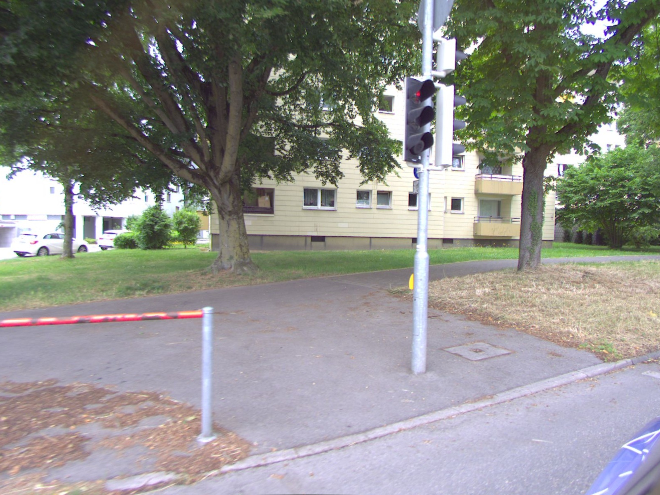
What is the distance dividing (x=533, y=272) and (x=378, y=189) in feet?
42.5

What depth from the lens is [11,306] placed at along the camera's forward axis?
24.2ft

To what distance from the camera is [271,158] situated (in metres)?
14.7

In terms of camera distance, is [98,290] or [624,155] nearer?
[98,290]

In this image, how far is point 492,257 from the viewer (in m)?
18.2

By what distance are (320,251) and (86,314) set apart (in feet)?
46.2

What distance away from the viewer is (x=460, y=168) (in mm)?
26479

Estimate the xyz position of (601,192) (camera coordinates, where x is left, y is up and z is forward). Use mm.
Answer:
(-17625, 3461, 27638)

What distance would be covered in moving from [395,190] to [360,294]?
1546 centimetres

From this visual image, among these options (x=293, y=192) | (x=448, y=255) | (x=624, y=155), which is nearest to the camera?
(x=448, y=255)

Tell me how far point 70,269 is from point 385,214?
15.9m

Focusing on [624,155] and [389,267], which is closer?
[389,267]

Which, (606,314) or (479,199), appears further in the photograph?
(479,199)

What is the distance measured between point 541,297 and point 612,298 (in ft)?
4.35

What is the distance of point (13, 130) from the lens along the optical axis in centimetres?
1103

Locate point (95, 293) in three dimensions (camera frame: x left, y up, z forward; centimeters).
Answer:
(508, -97, 859)

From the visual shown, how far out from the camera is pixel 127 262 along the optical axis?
48.9ft

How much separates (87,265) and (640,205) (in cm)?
2934

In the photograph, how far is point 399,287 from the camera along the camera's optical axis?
9471 mm

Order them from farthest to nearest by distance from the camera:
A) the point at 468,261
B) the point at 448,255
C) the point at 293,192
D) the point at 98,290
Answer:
the point at 293,192 → the point at 448,255 → the point at 468,261 → the point at 98,290

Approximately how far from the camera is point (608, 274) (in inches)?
440

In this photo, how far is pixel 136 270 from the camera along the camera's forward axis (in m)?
12.3

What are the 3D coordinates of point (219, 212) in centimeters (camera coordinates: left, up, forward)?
(323, 99, 1177)
